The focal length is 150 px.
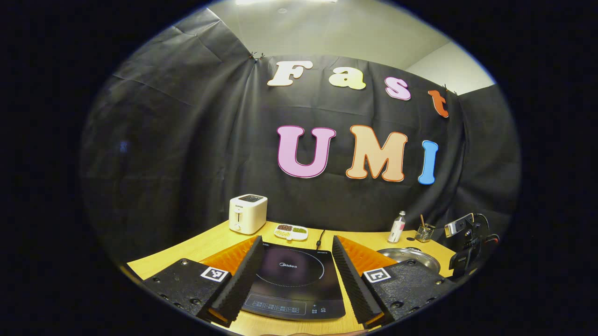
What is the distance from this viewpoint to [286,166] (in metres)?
0.768

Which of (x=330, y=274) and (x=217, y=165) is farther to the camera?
(x=217, y=165)

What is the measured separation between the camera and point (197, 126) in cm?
59.1

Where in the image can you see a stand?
(469,233)

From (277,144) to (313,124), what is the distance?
22.4 centimetres

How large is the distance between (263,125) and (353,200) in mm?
675

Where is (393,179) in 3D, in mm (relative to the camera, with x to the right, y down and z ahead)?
(487, 53, 661)

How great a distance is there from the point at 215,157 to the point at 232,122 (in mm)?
270

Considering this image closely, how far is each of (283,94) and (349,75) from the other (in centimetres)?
44.4

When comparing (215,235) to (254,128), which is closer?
(215,235)

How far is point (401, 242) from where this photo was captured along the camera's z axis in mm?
521

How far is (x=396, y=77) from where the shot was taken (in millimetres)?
641

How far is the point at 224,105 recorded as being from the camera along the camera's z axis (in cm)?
73.8

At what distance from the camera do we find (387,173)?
66.4 cm

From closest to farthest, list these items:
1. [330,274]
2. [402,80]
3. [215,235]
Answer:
[330,274] < [215,235] < [402,80]

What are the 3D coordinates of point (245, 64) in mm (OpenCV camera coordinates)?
(-395, -892, 776)

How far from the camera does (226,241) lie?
1.487 ft

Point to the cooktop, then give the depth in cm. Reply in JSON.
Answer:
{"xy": [294, 280], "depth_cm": 26.4}

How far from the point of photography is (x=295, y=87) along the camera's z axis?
30.40 inches
